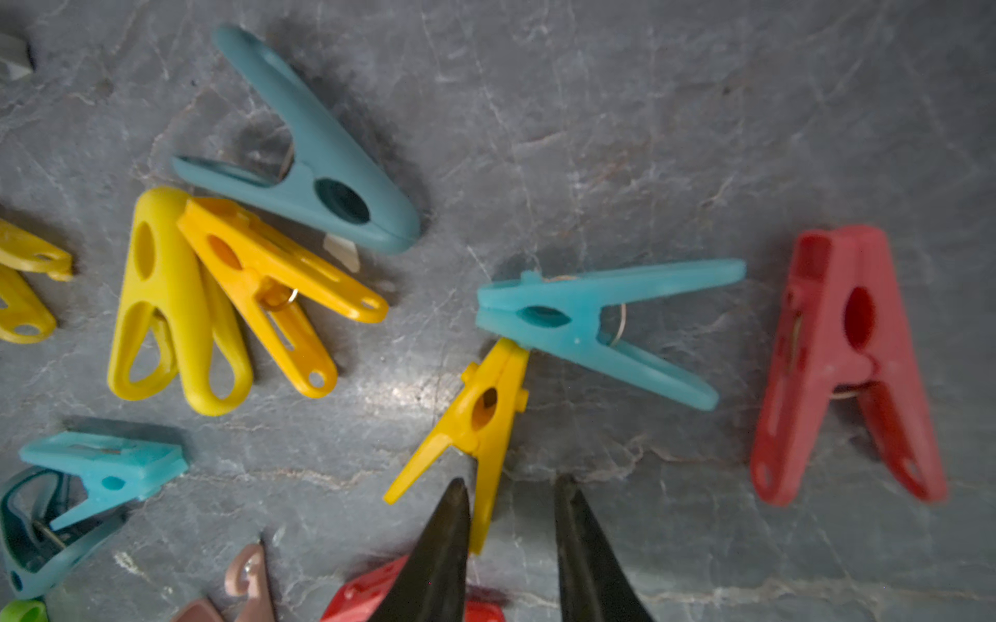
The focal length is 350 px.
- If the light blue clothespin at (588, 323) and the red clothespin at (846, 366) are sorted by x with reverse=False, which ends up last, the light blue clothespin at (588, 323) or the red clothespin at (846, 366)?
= the red clothespin
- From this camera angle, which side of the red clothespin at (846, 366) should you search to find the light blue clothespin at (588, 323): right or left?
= left
